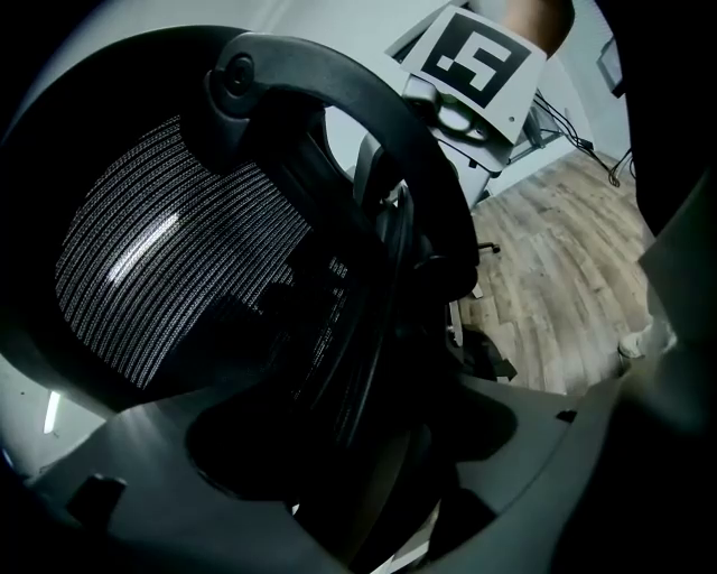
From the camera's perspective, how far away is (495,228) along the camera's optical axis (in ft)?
4.122

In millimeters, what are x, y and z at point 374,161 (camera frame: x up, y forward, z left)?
(111, 127, -14)

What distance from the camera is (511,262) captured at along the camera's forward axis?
98.5 cm

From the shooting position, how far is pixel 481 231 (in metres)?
1.383

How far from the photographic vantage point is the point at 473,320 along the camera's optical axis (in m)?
1.024

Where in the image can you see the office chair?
(371, 279)

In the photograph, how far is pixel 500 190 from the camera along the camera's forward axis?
1.408m

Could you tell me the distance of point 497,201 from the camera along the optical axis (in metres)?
1.374

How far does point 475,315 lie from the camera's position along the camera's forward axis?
1.028 meters

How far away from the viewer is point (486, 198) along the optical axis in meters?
1.532
